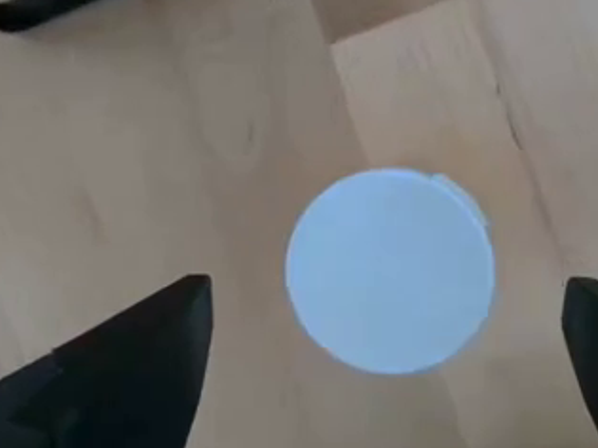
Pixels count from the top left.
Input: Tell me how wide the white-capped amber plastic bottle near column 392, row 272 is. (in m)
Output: 0.045
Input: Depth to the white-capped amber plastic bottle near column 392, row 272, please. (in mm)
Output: 135
